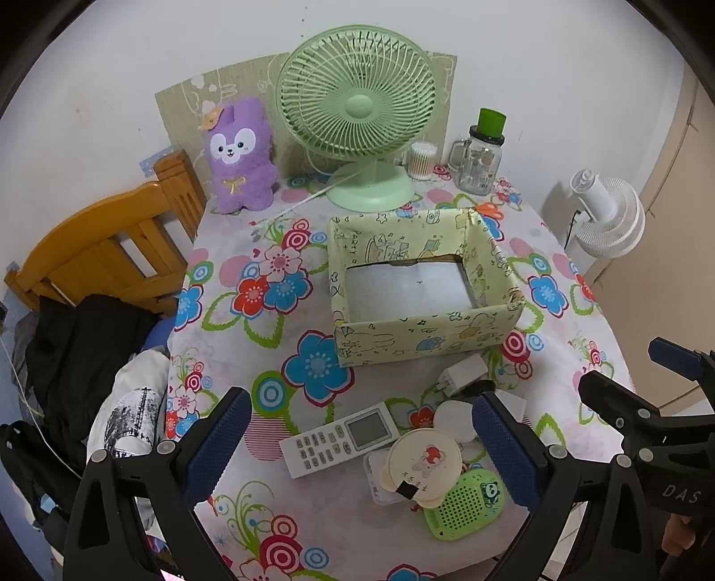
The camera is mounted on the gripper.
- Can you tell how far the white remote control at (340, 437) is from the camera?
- Maybe 25.7 cm.
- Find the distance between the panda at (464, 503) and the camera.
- I'd say 22.2 cm.
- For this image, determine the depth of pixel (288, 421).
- About 28.3 cm from the camera.
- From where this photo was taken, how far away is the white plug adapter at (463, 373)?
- Approximately 27.4 cm.
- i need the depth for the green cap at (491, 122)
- The camera is 36.5 cm from the green cap at (491, 122).
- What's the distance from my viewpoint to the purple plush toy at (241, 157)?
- I'd say 38.9 cm.
